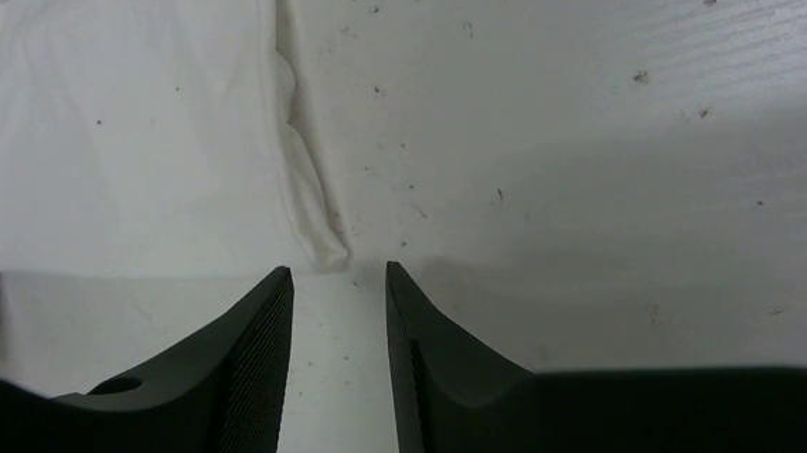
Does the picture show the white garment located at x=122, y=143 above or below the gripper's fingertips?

In the picture, the white garment located at x=122, y=143 is above the gripper's fingertips.

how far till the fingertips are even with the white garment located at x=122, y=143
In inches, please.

About 4.3 in, forward only.

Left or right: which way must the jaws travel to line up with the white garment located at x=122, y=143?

My answer: left.

